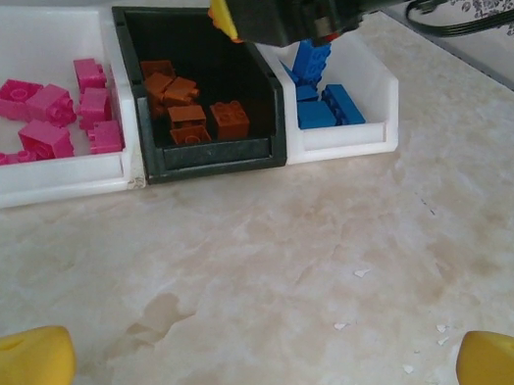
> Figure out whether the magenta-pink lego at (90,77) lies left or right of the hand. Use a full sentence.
Compared with the jaws, the magenta-pink lego at (90,77) is off to the left.
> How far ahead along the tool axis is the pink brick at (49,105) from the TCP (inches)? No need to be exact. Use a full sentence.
Only counting the approach direction, the pink brick at (49,105) is forward of the fingertip plane by 10 in.
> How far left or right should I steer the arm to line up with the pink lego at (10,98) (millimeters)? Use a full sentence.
Relative to the jaws, the side-to-side position of the pink lego at (10,98) is 229 mm to the left.
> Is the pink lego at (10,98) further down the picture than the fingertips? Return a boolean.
False.
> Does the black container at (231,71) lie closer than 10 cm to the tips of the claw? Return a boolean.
false
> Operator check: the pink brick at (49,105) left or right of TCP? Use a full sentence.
The pink brick at (49,105) is positioned to the gripper's left.
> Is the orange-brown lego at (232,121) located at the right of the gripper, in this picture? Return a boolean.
false
